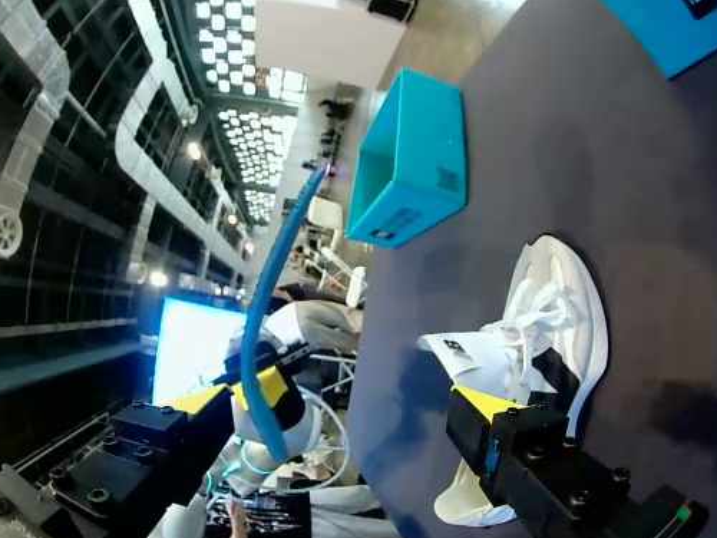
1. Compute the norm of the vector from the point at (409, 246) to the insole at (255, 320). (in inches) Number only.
23.0
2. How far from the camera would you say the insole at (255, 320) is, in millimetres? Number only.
194
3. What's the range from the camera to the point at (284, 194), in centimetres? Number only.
692.4
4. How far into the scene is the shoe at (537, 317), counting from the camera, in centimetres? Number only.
21.3
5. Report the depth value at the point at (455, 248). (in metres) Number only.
0.524
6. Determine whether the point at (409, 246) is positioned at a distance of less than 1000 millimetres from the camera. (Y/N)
Y
